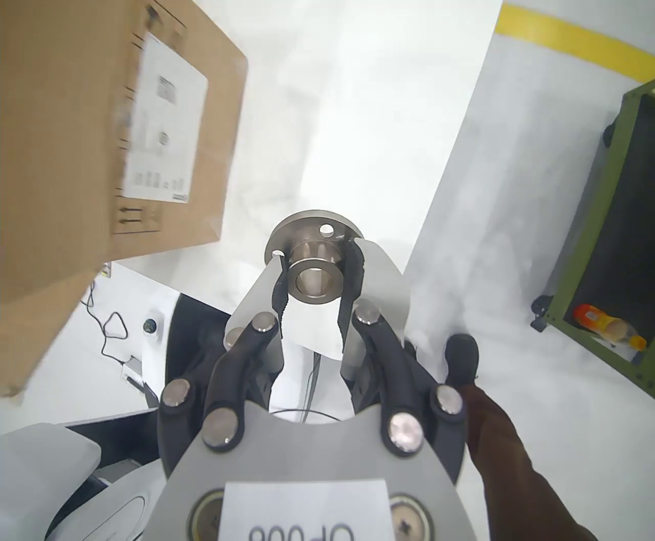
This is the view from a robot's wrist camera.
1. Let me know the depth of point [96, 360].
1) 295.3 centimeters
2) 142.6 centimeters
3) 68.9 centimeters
2
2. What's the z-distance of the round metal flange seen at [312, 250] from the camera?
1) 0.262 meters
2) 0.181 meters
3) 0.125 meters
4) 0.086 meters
3
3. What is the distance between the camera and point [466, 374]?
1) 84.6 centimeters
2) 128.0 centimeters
1
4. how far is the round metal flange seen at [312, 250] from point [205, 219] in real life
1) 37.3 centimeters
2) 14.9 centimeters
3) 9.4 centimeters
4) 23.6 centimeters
4
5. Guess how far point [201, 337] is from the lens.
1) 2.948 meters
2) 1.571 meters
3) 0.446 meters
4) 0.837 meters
4
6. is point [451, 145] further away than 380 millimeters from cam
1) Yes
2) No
2
